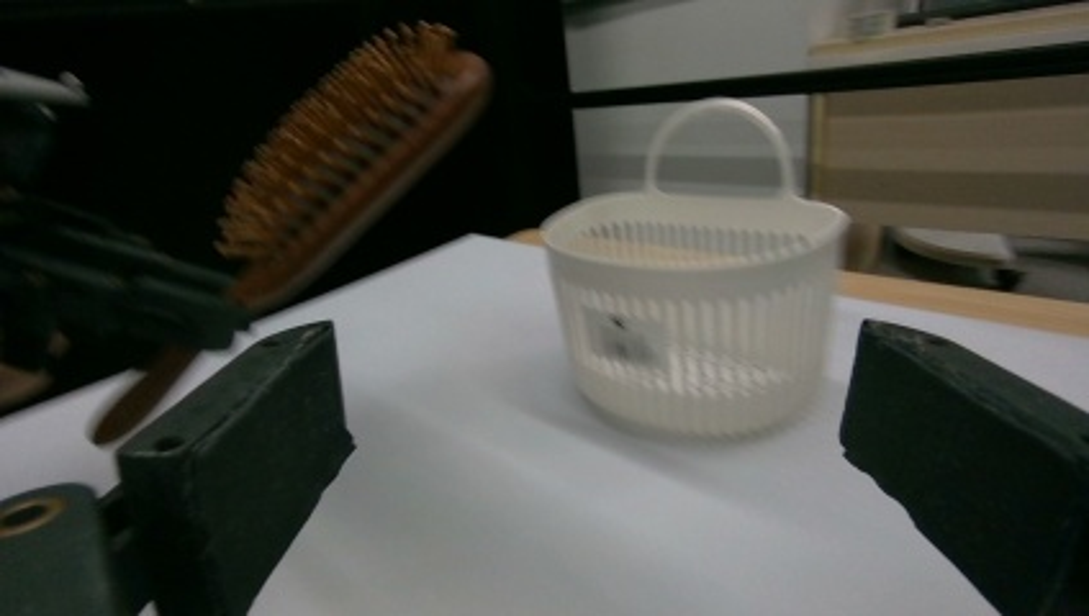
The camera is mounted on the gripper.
**Question:** If the photo were rotated 180 degrees, which side of the handle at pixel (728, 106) would the hairbrush be on, right or left?
**Answer:** right

**Question:** Would the hairbrush get closer to the centre if the camera's view shifted right?
**Answer:** no

**Question:** Would the camera flash's light be stronger by the time it reached the hairbrush than at the handle?
**Answer:** yes

**Question:** First claim: the hairbrush is not nearer the camera than the handle. Second claim: the handle is not nearer the camera than the hairbrush. Which is mistaken, the first claim or the second claim?
**Answer:** the first claim

**Question:** With pixel x increasing to the right, is the handle's x-coordinate minus the image centre's x positive or negative?
**Answer:** positive

